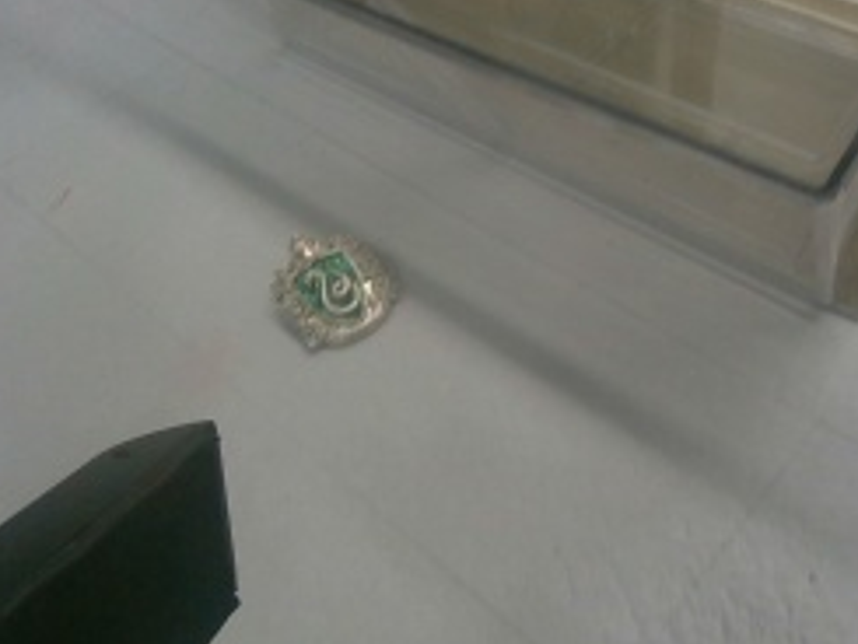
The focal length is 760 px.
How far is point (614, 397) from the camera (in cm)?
21.0
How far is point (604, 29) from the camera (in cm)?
29.7
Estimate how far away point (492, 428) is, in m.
0.208
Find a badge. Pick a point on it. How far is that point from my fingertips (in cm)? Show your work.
Where the fingertips would meet: pixel (594, 446), depth ≈ 11.2 cm
Badge: pixel (337, 288), depth ≈ 23.1 cm
Forward = object depth - fingertip depth = 23.1 - 11.2 = 11.9 cm
Right of the fingertips ≈ -6.8 cm
Down from the fingertips ≈ -4.1 cm
Straight-line distance = √(forward² + right² + down²) = √(11.9² + (-6.8)² + (-4.1)²) = 14.3 cm
